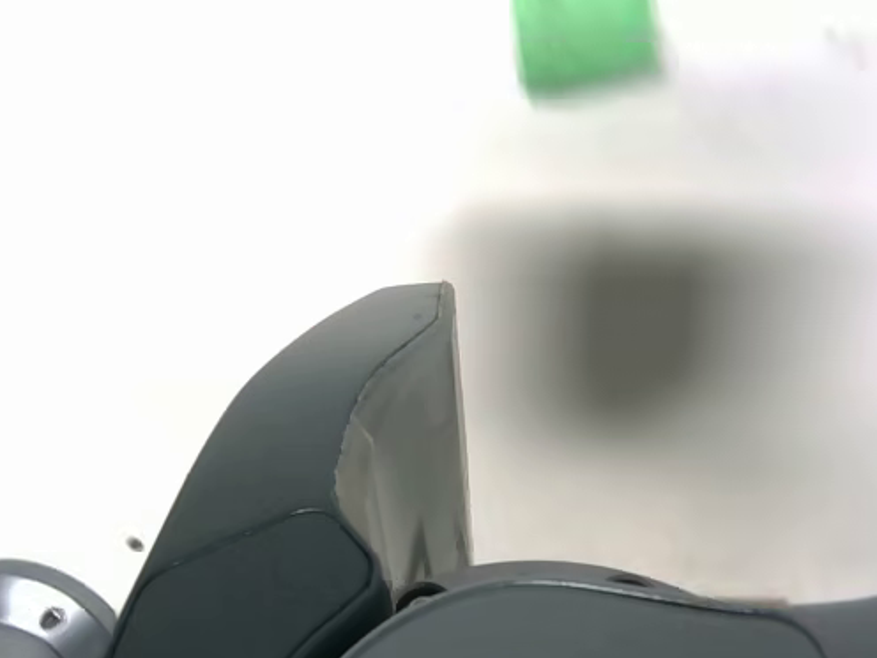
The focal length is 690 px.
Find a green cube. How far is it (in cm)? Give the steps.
Location: (584, 15)
Endpoints: (515, 26), (653, 4)
Size in the image = √((653 − 515)² + (26 − 4)²) = 140 px
True size ≈ 4.6 cm
Distance from the camera = focal length × true size ÷ size in the image = 690 × 4.6 ÷ 140 = 22.7 cm
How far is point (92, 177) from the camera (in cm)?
27.1
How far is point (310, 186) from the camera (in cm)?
26.5
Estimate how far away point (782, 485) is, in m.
0.30
